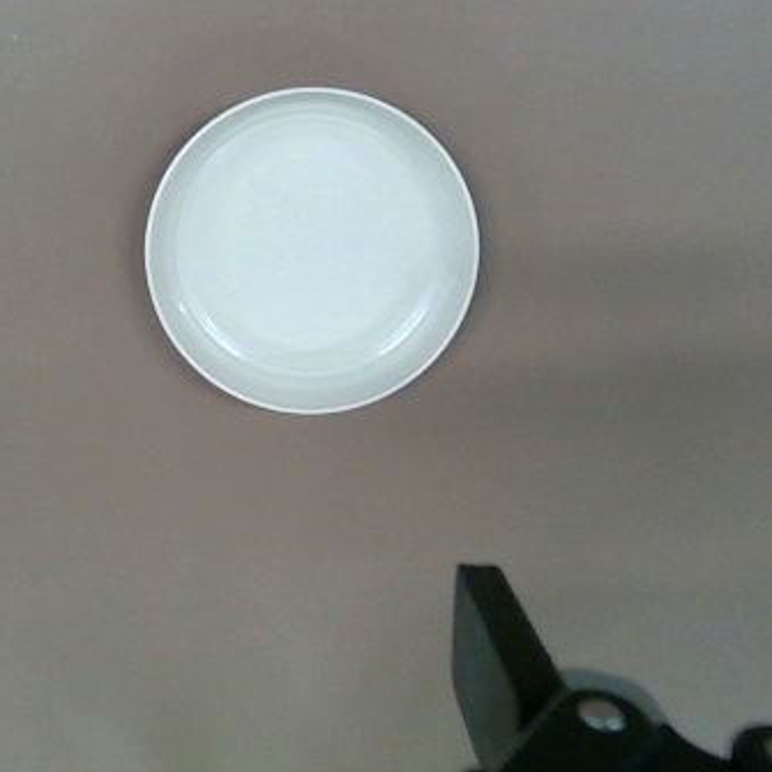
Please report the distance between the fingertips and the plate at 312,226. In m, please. I'd put it at 0.392 m.
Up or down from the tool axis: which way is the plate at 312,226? It's up.
